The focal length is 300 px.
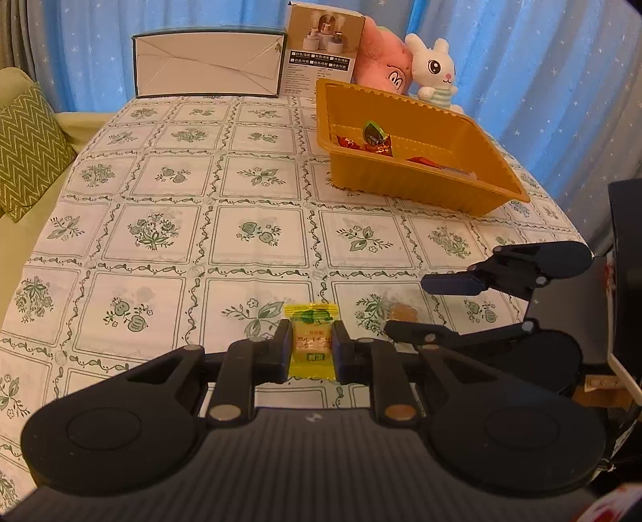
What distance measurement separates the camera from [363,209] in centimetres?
31.9

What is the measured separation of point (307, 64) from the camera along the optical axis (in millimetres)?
471

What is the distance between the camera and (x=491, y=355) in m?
0.136

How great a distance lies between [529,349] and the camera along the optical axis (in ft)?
0.402

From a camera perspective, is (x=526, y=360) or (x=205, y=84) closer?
(x=526, y=360)

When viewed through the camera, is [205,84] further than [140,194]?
Yes

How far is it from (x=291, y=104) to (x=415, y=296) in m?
0.401

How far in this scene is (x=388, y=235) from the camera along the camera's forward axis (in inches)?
11.73

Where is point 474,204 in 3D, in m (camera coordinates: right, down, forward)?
(0.201, -0.062, 0.333)

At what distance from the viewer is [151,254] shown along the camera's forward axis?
232mm

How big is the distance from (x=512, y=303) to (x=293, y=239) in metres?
0.239

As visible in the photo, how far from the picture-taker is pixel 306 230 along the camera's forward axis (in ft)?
0.929

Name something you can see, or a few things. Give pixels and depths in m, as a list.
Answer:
- biscuit [403,311]: 0.232 m
- product carton [323,48]: 0.450 m
- orange tray [401,181]: 0.310 m
- white box [209,66]: 0.429 m

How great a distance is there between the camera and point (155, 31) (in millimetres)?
375

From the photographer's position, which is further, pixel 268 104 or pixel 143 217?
pixel 268 104

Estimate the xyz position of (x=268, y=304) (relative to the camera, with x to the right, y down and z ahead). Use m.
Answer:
(-0.034, 0.039, 0.224)

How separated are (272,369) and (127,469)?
2.28 inches
